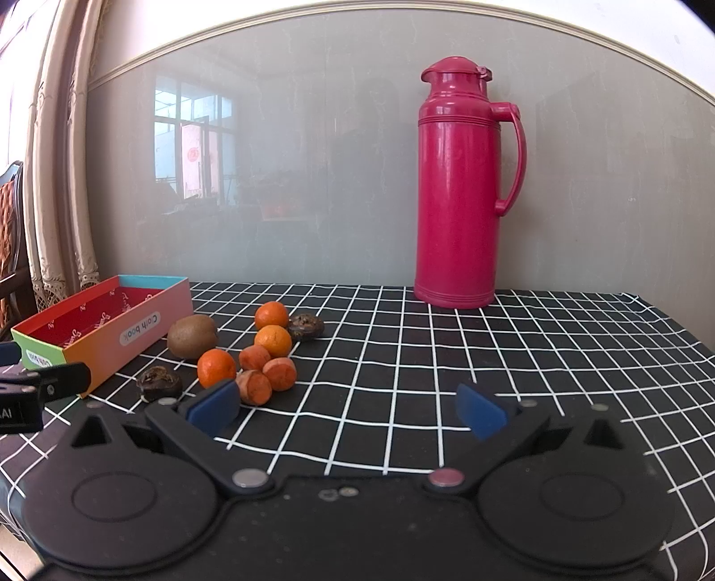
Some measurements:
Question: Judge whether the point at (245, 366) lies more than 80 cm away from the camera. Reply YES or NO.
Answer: NO

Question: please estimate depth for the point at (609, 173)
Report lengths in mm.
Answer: Around 469 mm.

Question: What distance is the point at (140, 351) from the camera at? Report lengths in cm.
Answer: 35.4 cm from the camera.

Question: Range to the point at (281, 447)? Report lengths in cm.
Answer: Roughly 23.3 cm from the viewpoint.

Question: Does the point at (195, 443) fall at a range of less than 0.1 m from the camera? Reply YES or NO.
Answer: YES

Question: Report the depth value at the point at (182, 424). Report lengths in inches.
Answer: Approximately 2.9 in.

